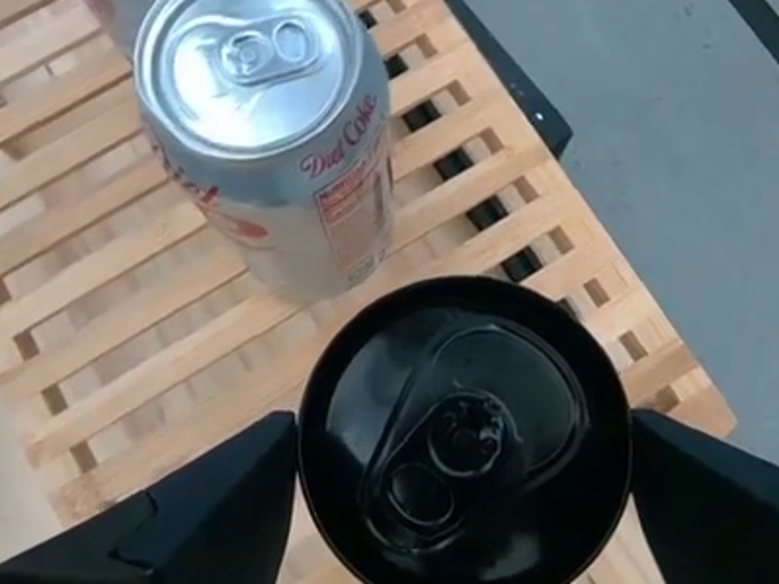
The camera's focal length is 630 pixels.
side-to-side offset of the black-topped can at 461,450 from fingertips
Report lengths in millimetres. left: 2
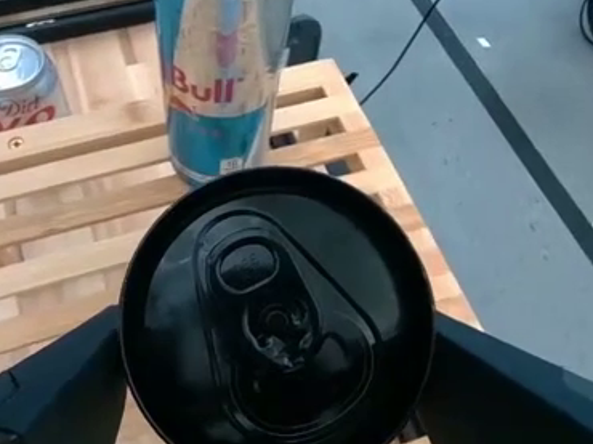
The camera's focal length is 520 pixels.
side-to-side offset of the blue-and-silver Red Bull can at 226,55 from fingertips
Report lengths in millimetres. left: 10
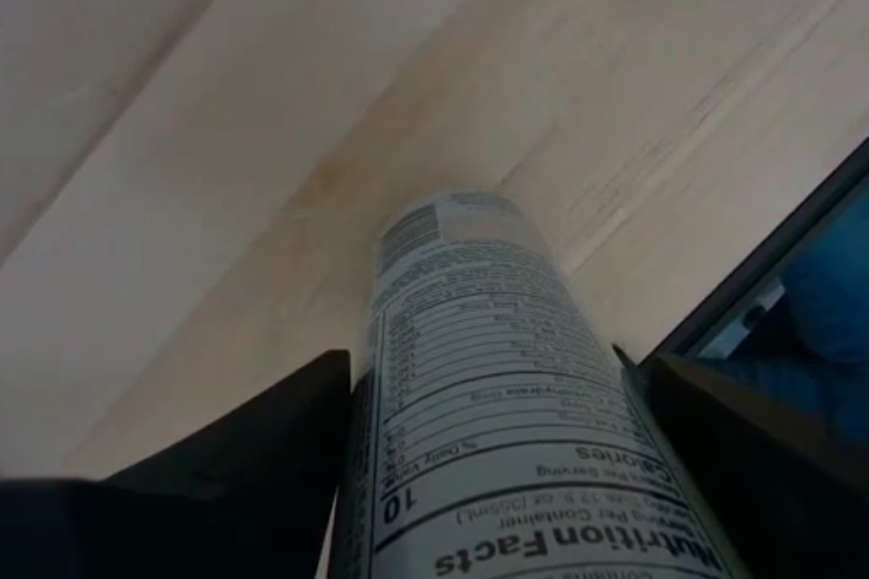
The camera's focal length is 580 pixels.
side-to-side offset of the pale can at 484,340 from fingertips
Report lengths in millimetres. left: 6
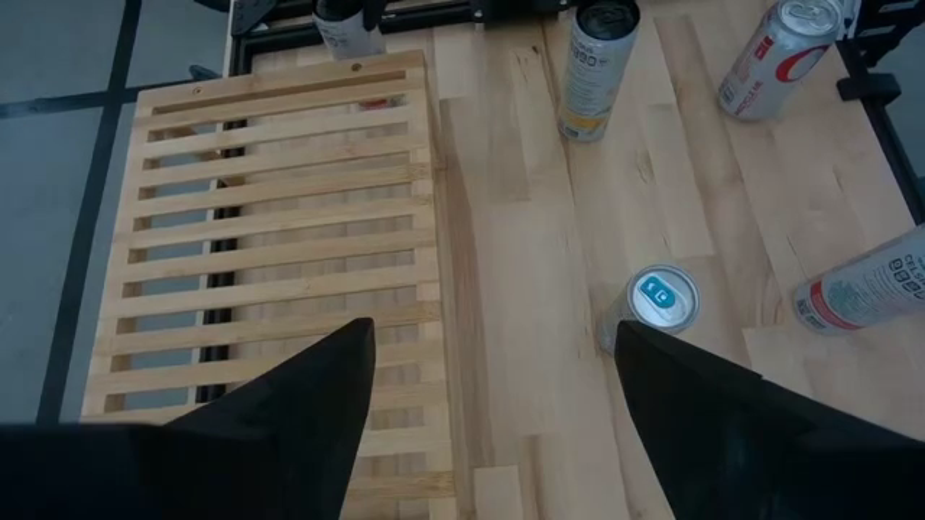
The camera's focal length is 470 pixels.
side-to-side offset of the blue-topped can at 664,301 from fingertips
Report lengths in millimetres. right: 133
